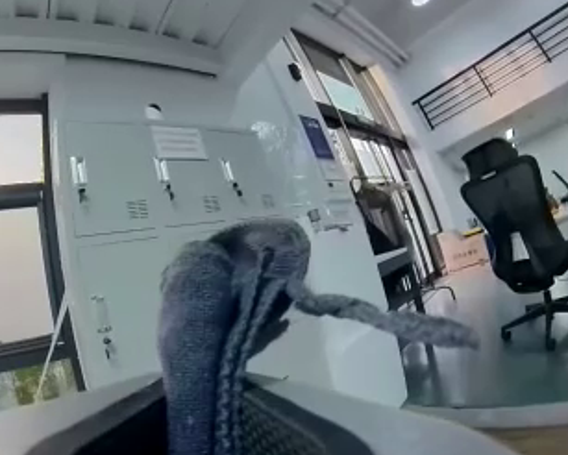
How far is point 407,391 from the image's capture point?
61.31 inches

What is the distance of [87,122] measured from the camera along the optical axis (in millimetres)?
770

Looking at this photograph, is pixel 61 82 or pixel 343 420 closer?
pixel 343 420

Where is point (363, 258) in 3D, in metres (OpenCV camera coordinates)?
(0.425, 0.159, 1.519)

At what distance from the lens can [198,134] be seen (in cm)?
110.0

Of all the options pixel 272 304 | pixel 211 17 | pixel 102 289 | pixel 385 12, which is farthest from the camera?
pixel 385 12

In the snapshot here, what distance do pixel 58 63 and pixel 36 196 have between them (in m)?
0.825

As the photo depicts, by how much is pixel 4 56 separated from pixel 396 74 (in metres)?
7.404

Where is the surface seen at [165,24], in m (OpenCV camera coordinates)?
(-0.722, -1.410, 1.545)

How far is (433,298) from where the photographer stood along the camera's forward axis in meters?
3.253

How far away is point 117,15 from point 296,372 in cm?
222.2

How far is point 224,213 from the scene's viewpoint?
3.460 ft

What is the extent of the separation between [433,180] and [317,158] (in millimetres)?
4049

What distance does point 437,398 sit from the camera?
1.365 m

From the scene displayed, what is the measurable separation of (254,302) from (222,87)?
2.267 m

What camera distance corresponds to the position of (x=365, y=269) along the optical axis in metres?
1.499

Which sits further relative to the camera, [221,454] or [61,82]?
[61,82]

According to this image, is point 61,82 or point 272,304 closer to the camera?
point 272,304

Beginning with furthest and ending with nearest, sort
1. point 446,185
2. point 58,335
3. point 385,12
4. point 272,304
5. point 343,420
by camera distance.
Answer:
point 446,185
point 385,12
point 58,335
point 272,304
point 343,420

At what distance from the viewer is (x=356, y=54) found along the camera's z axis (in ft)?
18.435

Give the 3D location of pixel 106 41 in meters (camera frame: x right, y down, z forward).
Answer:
(-1.005, -1.172, 1.282)

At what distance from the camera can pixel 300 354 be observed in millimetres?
1093

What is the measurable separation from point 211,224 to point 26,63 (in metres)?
1.466
